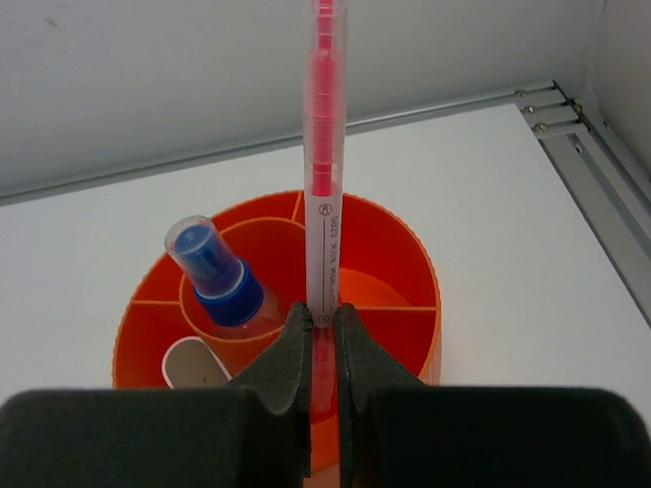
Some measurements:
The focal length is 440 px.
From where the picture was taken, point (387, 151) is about 39.4 centimetres away.
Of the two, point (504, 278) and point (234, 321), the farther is point (504, 278).
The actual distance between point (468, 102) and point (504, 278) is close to 23.7 centimetres.
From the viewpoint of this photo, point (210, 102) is 46.1 centimetres away.
